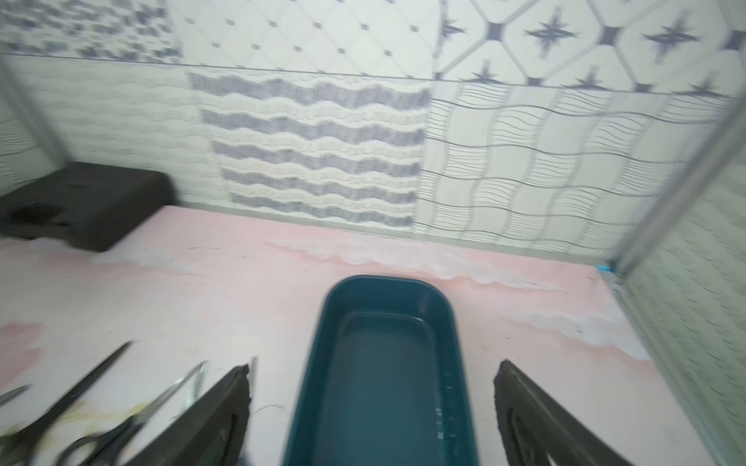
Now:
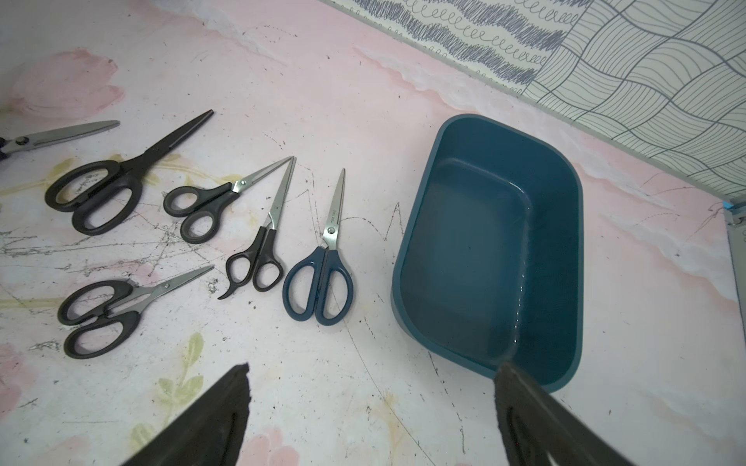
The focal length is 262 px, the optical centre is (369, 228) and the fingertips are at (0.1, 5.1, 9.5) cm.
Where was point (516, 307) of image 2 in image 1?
[439, 442]
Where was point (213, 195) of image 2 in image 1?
[112, 438]
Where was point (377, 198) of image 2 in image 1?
[288, 376]
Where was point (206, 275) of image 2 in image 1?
out of view
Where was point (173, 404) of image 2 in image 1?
out of view
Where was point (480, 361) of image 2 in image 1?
out of view
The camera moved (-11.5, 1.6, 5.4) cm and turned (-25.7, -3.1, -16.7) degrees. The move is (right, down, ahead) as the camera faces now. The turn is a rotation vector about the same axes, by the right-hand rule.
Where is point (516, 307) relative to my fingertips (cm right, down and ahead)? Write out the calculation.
Match in image 1: (439, 442)
Lens distortion: small
Corrected for the turn = (439, 442) rotated by (25.7, 3.1, 16.7) degrees = (401, 303)
Disparity in x = 401 − 516 = -115 px
Pixels from centre = 401 − 369 = 32 px
Depth = (focal length × move right − pixels from centre × move ahead) ÷ disparity = (262 × (-11.5) − 32 × 5.4) ÷ (-115) = (-3013 − 172.8) ÷ (-115) = -3185.8 ÷ (-115) = 27.7 cm
Right of the camera ≈ 15.6 cm
Down from the camera ≈ 7.8 cm
From the fingertips = (right, down, depth) − fingertips = (15.6, 7.8, 27.7) − (0.1, 5.1, 9.5) = (15.5, 2.7, 18.2) cm
Between the fingers? no
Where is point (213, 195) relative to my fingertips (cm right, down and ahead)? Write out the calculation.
Match in image 1: (112, 438)
Lens distortion: small
Corrected for the turn = (112, 438) rotated by (25.7, 3.1, 16.7) degrees = (149, 225)
Disparity in x = 149 − 213 = -64 px
Pixels from centre = 149 − 369 = -220 px
Depth = (focal length × move right − pixels from centre × move ahead) ÷ disparity = (262 × (-11.5) − (-220) × 5.4) ÷ (-64) = (-3013 − (-1188)) ÷ (-64) = -1825 ÷ (-64) = 28.5 cm
Right of the camera ≈ -17.0 cm
Down from the camera ≈ -3.3 cm
From the fingertips = (right, down, depth) − fingertips = (-17.0, -3.3, 28.5) − (0.1, 5.1, 9.5) = (-17.1, -8.4, 19.0) cm
Between the fingers? no
